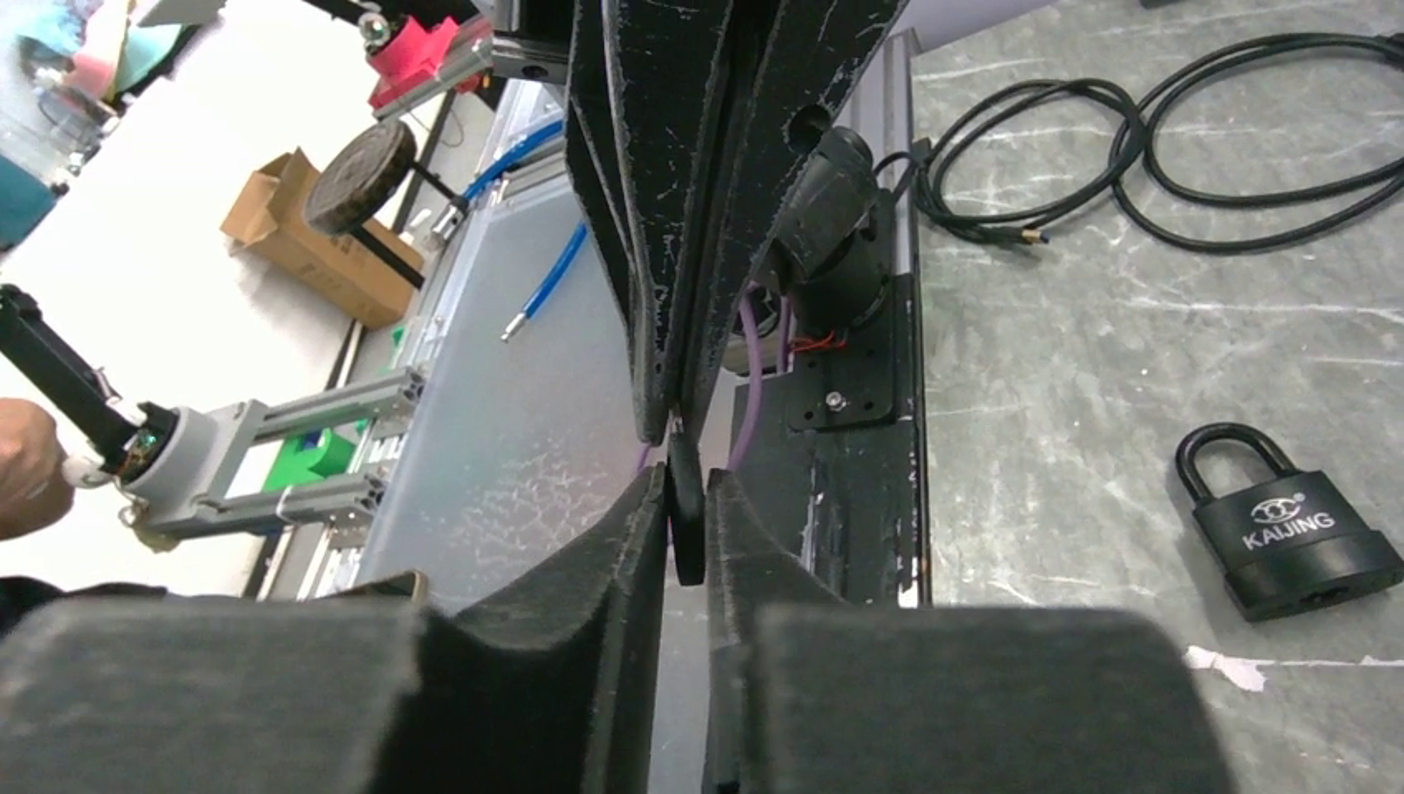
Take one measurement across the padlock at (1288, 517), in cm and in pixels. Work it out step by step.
True size ≈ 8.2 cm
Edge pixels: (1245, 425), (1329, 604)
Size in pixels = √((1329 - 1245)² + (604 - 425)²) = 198 px
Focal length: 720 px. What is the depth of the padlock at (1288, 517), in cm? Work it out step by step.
Distance = focal length × true size / size in pixels = 720 × 8.2 / 198 = 29.8 cm
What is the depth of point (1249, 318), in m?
0.368
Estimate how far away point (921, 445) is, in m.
0.431
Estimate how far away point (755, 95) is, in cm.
12.2
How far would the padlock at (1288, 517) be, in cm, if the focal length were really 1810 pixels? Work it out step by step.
Distance = focal length × true size / size in pixels = 1810 × 8.2 / 198 = 75.0 cm
